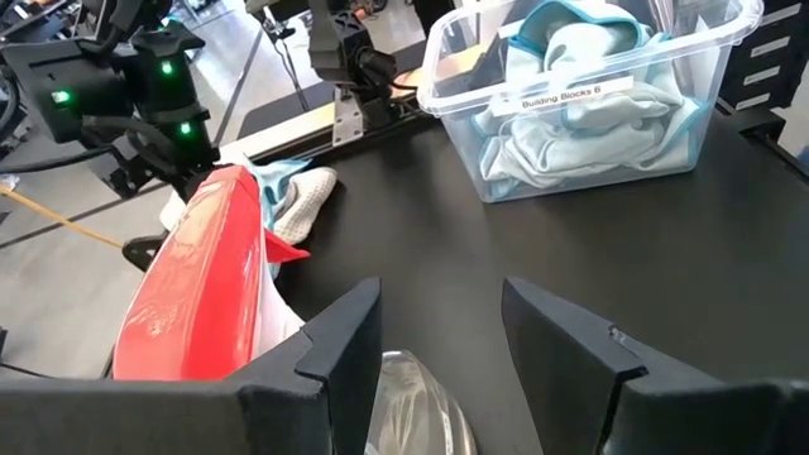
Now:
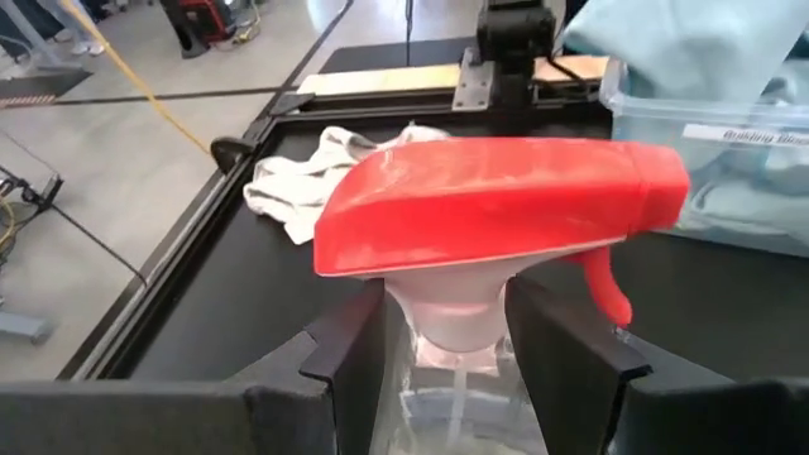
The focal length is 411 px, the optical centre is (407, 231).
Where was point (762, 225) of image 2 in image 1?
[596, 165]
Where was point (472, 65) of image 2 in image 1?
[343, 99]
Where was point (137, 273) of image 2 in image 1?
hidden
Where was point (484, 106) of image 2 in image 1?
[360, 134]
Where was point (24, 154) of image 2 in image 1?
out of view
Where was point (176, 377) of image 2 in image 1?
out of view
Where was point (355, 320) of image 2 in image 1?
on the gripper
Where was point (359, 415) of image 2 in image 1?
on the gripper
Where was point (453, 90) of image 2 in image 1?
[333, 127]
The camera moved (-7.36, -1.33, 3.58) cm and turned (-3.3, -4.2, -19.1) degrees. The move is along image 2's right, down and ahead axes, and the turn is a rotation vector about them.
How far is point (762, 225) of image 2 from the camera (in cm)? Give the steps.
In image 1: (596, 165)
Lens distortion: small
Corrected for the turn = (596, 165) rotated by (3.3, 4.2, 19.1) degrees = (651, 212)
Disparity in x = 651 − 762 = -111 px
Pixels from centre = 651 − 407 = 244 px
Depth = (focal length × move right − pixels from centre × move ahead) / disparity = (411 × (-7.36) − 244 × 3.58) / (-111) = (-3024.96 − 873.52) / (-111) = -3898.48 / (-111) = 35.1 cm
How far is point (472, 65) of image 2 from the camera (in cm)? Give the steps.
In image 1: (343, 99)
Lens distortion: small
Corrected for the turn = (343, 99) rotated by (3.3, 4.2, 19.1) degrees = (423, 64)
Disparity in x = 423 − 472 = -49 px
Pixels from centre = 423 − 407 = 16 px
Depth = (focal length × move right − pixels from centre × move ahead) / disparity = (411 × (-7.36) − 16 × 3.58) / (-49) = (-3024.96 − 57.28) / (-49) = -3082.24 / (-49) = 62.9 cm
